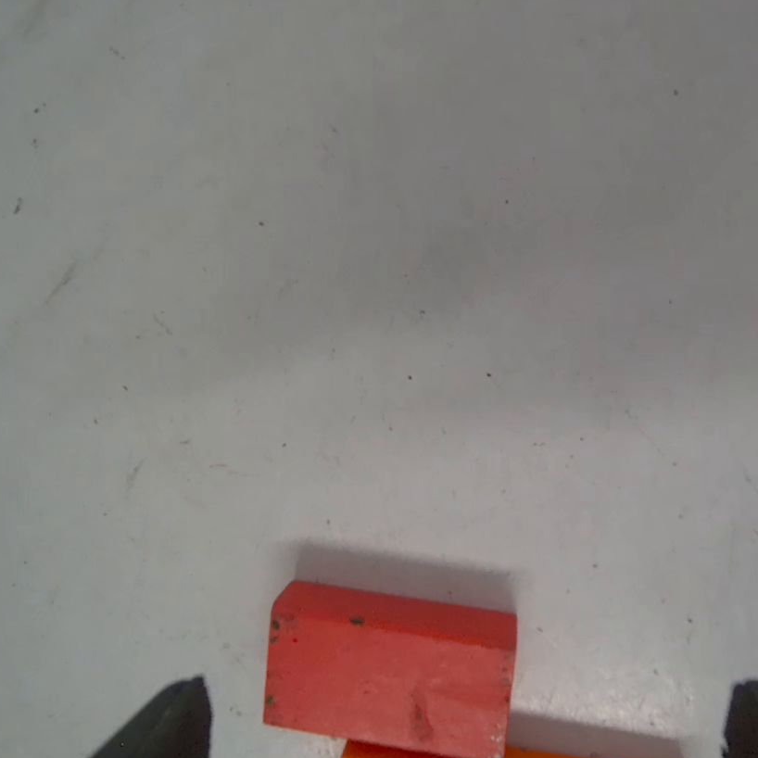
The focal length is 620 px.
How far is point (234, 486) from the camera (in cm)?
16.5
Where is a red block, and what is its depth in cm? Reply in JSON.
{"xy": [395, 671], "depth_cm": 15.2}
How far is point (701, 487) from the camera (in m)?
0.15
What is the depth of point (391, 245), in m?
0.16
